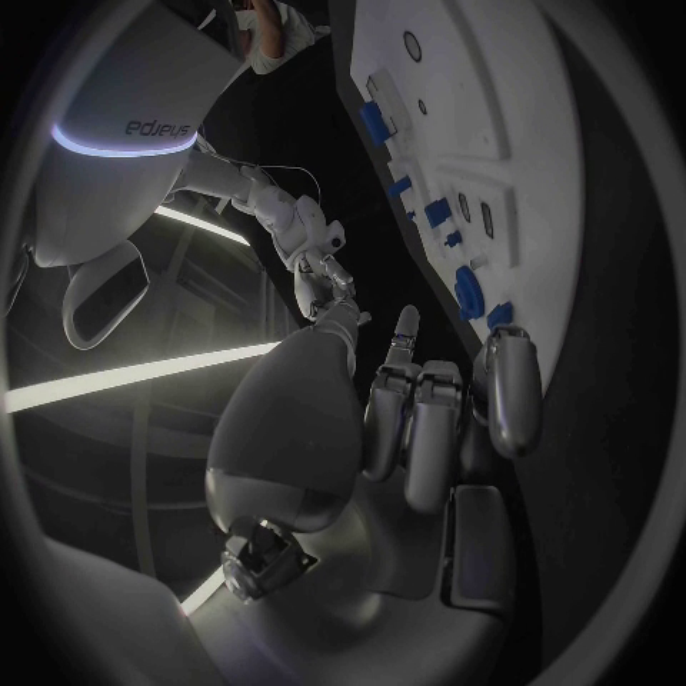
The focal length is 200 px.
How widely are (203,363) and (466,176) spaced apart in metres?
2.010

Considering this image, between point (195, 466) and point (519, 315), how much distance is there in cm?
273.2

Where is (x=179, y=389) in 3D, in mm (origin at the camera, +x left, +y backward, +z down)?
(2015, -1816, 441)

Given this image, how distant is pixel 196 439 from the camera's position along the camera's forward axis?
5.410 feet

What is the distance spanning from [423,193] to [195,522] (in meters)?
2.951

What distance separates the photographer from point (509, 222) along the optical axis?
0.080 meters

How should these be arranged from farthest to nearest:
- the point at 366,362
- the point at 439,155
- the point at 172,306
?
the point at 172,306 > the point at 366,362 > the point at 439,155

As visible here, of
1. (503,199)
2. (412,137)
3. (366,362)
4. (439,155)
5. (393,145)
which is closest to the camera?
(503,199)

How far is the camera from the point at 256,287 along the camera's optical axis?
12.163ft

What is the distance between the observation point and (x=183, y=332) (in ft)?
6.957

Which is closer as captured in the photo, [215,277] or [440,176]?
[440,176]

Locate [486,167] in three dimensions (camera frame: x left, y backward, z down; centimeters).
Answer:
(-8.6, -8.1, -8.6)

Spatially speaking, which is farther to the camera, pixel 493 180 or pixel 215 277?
pixel 215 277

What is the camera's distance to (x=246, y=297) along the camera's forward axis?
3429 mm

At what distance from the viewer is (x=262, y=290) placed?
12.451 feet

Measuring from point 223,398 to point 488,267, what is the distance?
2931 millimetres

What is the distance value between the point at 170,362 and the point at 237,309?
7.374ft

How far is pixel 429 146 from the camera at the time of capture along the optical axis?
0.131 m

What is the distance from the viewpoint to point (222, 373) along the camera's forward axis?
2.439 meters

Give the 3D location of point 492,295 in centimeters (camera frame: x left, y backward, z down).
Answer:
(-13.7, -14.9, -3.7)

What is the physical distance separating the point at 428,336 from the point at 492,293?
1.071m

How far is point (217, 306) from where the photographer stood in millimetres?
2806

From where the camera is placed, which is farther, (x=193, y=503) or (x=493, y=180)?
(x=193, y=503)
